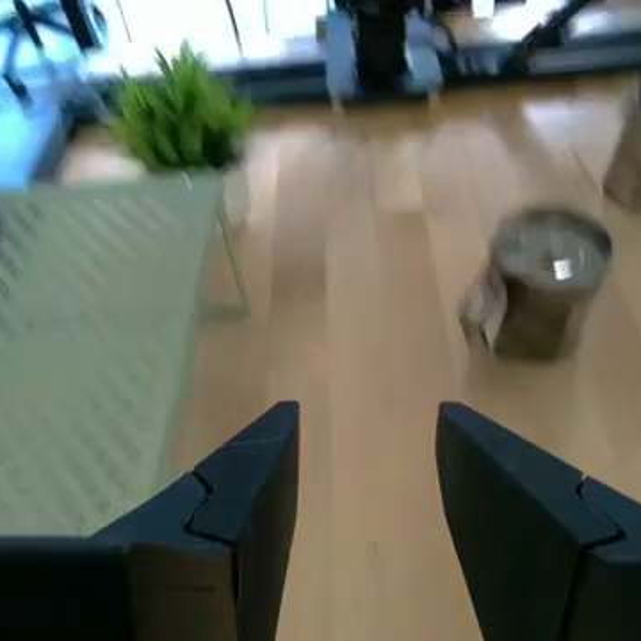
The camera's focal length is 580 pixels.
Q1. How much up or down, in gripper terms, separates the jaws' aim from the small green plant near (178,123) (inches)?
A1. up: 2.0 inches

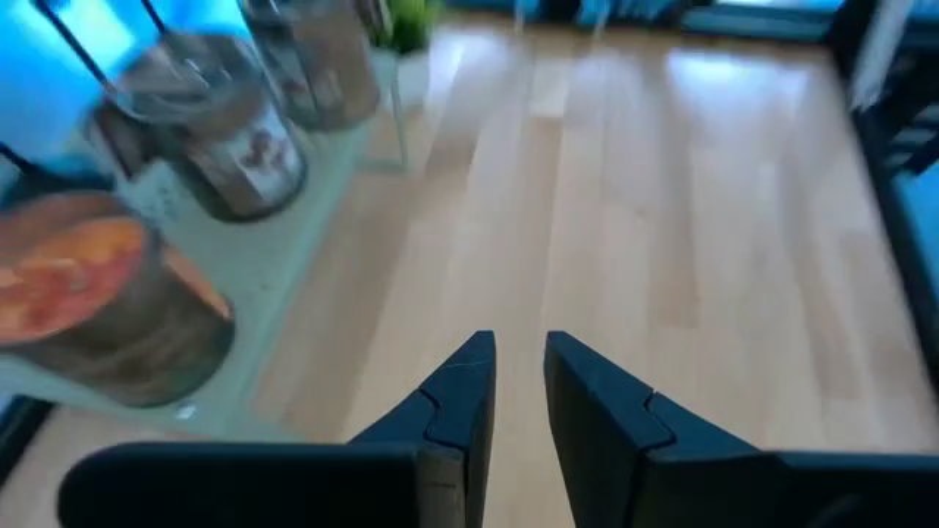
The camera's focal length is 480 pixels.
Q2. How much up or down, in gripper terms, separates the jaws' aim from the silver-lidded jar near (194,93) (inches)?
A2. up: 2.3 inches

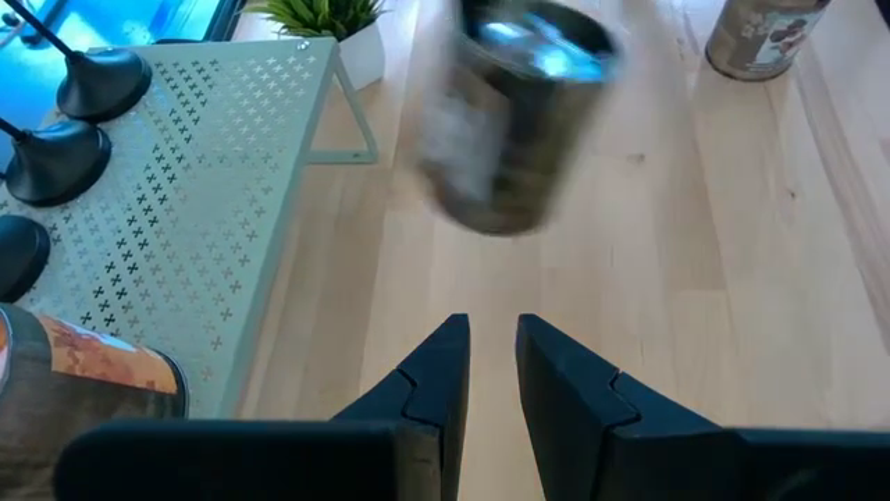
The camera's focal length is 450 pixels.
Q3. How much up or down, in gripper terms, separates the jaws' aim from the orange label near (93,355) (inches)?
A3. down: 1.7 inches

